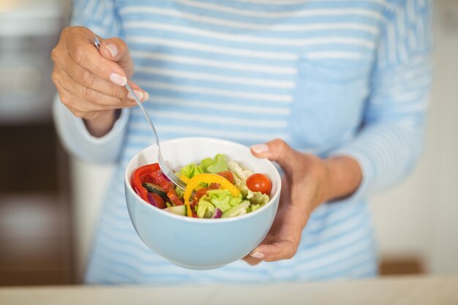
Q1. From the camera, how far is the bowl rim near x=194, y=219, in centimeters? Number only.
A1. 66.6

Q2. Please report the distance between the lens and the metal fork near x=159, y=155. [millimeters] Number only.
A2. 748

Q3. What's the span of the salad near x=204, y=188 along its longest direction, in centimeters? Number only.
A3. 13.5

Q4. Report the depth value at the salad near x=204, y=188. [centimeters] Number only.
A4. 73.3

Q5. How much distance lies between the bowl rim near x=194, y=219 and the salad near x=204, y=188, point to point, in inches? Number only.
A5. 2.8

